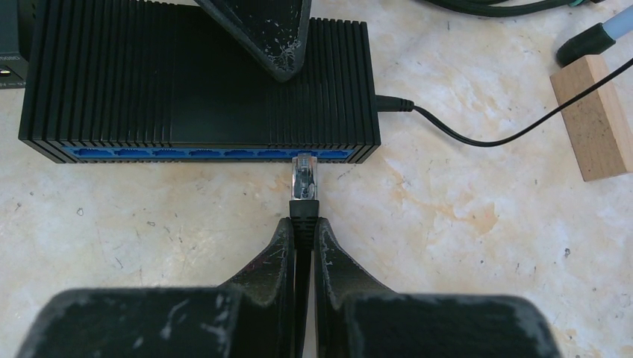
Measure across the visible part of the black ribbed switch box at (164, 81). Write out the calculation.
True size: about 13.9 cm
Edges: (27, 81), (372, 81)
Apparent size = 372 - 27 = 345 px
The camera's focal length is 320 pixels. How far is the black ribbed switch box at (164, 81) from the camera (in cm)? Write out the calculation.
Distance = focal length * true size / apparent size = 320 * 13.9 / 345 = 12.9 cm
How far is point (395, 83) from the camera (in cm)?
18.8
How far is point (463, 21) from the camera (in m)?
0.213
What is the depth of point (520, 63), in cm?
21.5
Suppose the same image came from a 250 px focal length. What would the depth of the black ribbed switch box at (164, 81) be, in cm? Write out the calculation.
Distance = focal length * true size / apparent size = 250 * 13.9 / 345 = 10.1 cm
